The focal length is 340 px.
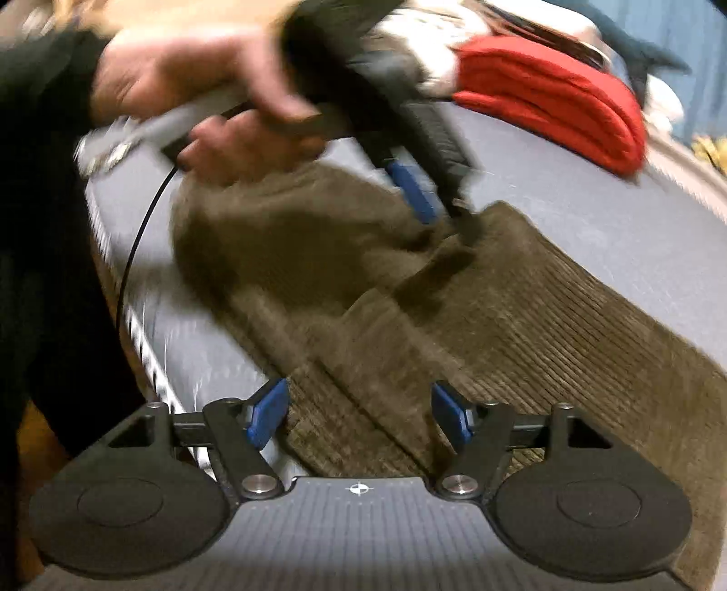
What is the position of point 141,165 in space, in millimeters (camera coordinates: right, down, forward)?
(-373, -241, 460)

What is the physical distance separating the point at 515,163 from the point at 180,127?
0.593 meters

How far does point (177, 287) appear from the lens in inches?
10.79

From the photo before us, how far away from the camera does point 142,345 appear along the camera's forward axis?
23.0 cm

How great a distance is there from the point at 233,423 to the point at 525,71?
96.3cm

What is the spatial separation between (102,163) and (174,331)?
52.2cm

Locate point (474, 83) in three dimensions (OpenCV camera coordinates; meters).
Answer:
(0.330, -0.644, 0.792)

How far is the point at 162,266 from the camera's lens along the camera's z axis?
0.957 ft

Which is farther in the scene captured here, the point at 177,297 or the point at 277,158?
the point at 177,297

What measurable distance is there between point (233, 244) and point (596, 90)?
0.854 metres

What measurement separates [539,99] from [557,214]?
1.675 ft

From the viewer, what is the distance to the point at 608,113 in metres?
0.551

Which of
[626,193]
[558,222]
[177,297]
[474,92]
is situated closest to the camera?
[177,297]

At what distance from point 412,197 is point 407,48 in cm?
89.1

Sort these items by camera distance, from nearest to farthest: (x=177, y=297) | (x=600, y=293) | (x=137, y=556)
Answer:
(x=137, y=556) → (x=600, y=293) → (x=177, y=297)

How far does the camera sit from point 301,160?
176 millimetres

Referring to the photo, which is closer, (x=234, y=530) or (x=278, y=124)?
(x=234, y=530)

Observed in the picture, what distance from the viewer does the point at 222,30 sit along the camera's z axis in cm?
13.5

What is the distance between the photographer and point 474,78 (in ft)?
2.555

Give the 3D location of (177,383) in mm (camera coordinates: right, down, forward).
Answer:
(-129, 54, 212)

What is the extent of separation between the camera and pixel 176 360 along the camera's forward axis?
22.4 centimetres

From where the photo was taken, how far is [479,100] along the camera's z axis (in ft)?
2.651
